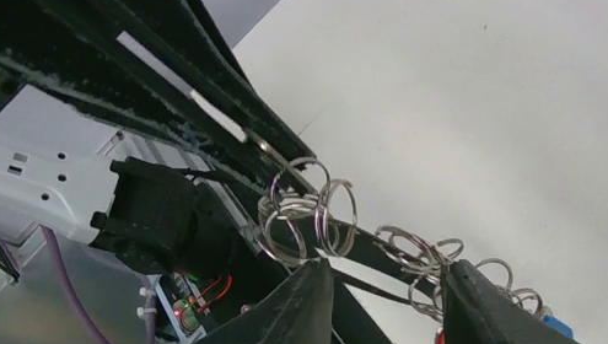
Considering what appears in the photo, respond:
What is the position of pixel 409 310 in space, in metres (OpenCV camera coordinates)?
(0.088, 0.115, 0.427)

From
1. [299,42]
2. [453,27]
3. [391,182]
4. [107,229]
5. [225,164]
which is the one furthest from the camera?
[299,42]

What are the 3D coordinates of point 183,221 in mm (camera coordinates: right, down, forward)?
(-104, 45, 490)

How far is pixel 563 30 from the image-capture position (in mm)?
465

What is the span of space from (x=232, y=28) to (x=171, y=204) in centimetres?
36.7

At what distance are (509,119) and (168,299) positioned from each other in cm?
39.2

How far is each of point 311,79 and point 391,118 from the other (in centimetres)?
13.2

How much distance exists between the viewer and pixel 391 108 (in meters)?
0.537

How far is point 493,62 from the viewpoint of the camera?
493 mm

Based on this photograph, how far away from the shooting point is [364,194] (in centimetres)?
50.6

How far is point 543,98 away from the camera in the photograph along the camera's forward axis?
44.3 centimetres

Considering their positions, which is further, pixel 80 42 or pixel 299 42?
pixel 299 42

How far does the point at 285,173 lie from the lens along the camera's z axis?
0.159 meters

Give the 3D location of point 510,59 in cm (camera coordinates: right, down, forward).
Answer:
(19.5, -10.7, 48.3)

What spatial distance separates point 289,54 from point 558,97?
13.39 inches

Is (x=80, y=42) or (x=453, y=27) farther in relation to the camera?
(x=453, y=27)

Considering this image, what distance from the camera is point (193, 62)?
0.145 m

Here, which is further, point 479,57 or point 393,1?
point 393,1

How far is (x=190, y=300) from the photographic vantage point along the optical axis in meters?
0.560

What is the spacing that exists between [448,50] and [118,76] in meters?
0.446

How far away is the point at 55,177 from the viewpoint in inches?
17.87

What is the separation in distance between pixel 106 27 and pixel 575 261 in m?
0.351

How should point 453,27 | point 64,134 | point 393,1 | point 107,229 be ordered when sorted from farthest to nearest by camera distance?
1. point 64,134
2. point 393,1
3. point 453,27
4. point 107,229
